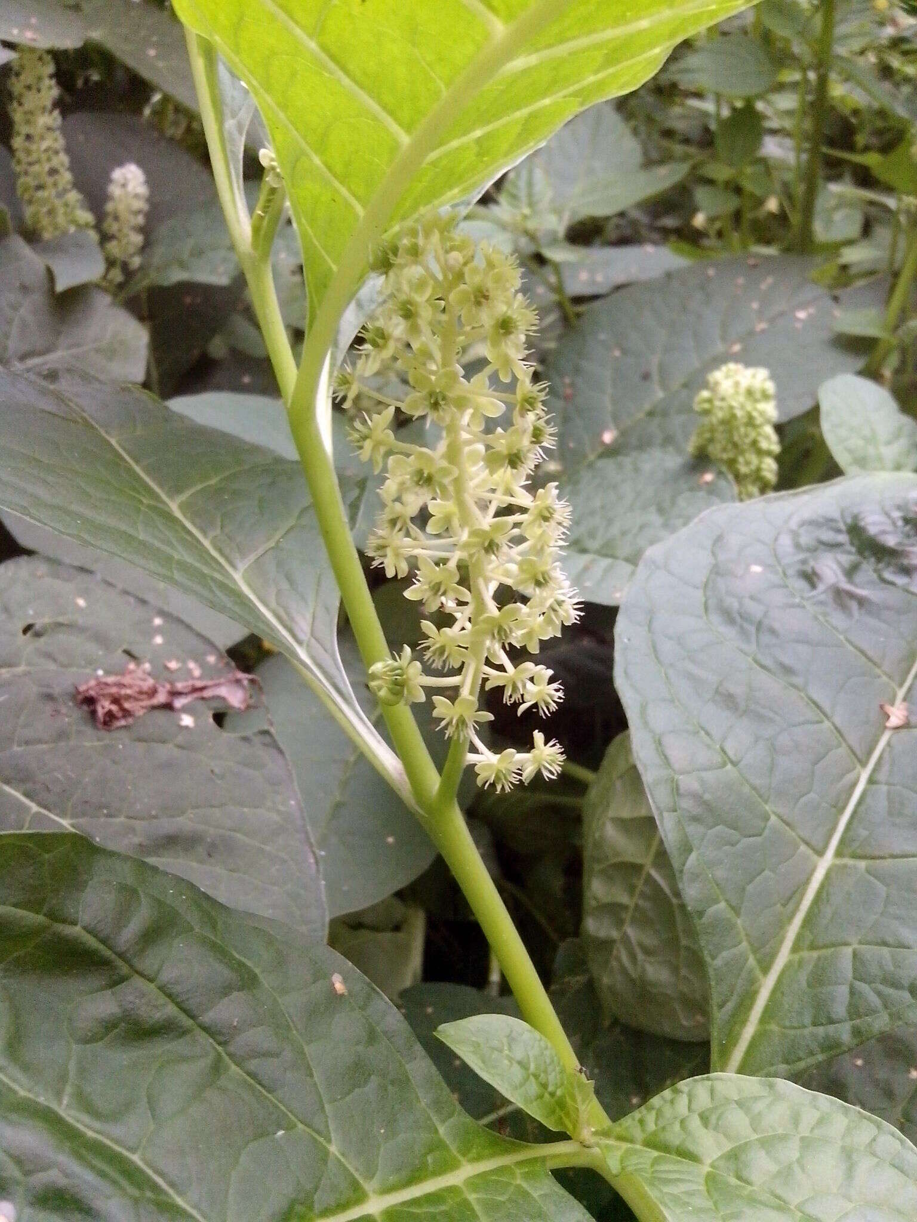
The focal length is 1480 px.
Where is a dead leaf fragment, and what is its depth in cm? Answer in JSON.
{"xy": [154, 694], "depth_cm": 30.3}
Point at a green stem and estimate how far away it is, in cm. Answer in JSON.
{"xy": [341, 544], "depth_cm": 27.0}
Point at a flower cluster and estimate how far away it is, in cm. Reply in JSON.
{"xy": [464, 485], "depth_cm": 25.0}
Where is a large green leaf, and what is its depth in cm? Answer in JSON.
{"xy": [659, 390], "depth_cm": 44.2}
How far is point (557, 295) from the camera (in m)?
0.474
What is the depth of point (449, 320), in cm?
24.5
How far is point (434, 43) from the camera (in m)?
0.214
